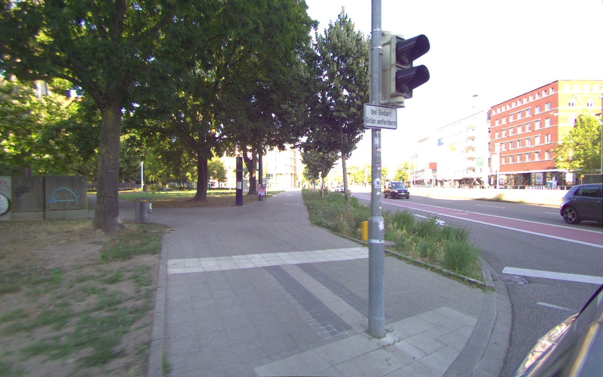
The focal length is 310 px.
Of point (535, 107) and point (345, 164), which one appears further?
point (535, 107)

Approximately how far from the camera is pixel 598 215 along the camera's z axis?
34.3ft

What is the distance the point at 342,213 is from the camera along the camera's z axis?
11491mm

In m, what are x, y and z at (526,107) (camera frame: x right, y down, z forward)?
(49.31, -16.08, 67.20)

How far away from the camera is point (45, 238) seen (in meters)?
6.78

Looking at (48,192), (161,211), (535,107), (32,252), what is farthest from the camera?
(535,107)

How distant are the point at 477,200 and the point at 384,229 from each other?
60.5ft

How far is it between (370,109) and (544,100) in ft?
257

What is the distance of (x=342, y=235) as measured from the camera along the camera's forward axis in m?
8.54

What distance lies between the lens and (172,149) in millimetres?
27265

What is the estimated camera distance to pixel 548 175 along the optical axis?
6182 cm

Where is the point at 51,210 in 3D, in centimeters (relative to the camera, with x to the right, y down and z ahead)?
(-816, 80, 1034)

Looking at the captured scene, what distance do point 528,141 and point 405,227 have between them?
2936 inches

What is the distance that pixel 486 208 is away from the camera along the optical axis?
56.2 ft

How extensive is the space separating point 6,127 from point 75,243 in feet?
45.5

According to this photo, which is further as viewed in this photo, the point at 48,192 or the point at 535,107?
the point at 535,107

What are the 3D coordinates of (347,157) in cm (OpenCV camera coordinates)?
(193, -100, 1196)

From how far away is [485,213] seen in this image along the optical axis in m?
14.9

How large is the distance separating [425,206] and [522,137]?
65039 millimetres

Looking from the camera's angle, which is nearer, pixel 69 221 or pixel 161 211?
pixel 69 221

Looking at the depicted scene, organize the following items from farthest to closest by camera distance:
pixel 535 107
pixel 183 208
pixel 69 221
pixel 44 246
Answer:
1. pixel 535 107
2. pixel 183 208
3. pixel 69 221
4. pixel 44 246

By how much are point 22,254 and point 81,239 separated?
1.30 m

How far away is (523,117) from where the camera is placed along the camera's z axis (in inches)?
2684
